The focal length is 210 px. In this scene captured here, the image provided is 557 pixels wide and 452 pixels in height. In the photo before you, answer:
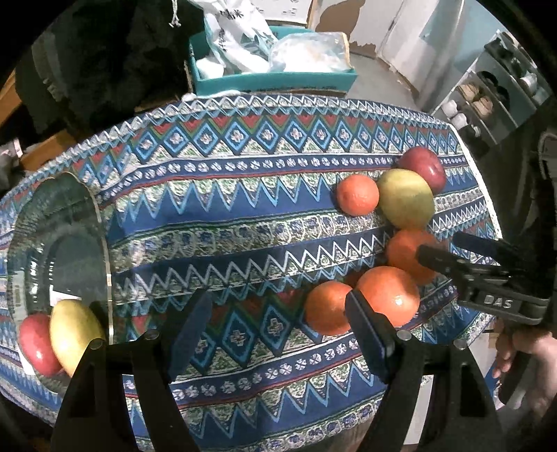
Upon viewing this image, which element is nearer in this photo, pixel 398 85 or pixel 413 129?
pixel 413 129

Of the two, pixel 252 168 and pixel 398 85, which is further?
pixel 398 85

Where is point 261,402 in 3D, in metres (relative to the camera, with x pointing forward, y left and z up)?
(0.141, 0.014, -0.145)

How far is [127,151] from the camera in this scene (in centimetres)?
19.5

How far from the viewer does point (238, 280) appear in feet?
0.59

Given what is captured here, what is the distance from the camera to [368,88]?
96.3 centimetres

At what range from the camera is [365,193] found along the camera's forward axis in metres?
0.20

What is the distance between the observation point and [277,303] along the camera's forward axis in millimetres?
183

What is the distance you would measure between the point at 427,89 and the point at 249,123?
1438mm

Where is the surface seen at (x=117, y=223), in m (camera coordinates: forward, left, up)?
(0.171, 0.161, 0.011)

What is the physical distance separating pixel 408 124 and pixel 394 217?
221 mm

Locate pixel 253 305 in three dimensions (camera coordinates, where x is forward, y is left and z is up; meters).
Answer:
(0.176, 0.020, -0.061)

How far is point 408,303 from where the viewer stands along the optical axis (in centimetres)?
14.8

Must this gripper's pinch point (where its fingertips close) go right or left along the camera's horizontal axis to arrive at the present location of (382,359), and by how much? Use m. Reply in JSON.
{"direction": "right", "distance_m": 0.040}

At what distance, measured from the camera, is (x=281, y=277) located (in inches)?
7.62

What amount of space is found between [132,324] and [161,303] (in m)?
0.04

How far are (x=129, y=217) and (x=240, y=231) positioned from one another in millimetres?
112

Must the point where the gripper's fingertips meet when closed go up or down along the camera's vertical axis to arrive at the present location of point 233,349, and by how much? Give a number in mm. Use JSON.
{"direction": "down", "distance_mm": 59}

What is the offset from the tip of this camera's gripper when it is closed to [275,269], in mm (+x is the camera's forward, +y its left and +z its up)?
(63, 1, 2)

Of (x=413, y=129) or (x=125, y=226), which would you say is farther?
(x=413, y=129)

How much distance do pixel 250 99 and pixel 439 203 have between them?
0.32 m

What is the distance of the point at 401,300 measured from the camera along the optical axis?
14.7cm

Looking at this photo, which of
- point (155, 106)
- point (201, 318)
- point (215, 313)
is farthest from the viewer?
point (155, 106)

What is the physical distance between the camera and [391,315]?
0.483ft

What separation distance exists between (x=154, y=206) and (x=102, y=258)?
0.08 metres

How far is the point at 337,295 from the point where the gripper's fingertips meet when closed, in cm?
5.8

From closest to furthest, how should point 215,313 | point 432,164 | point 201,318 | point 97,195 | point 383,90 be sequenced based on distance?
point 201,318 < point 215,313 < point 97,195 < point 432,164 < point 383,90
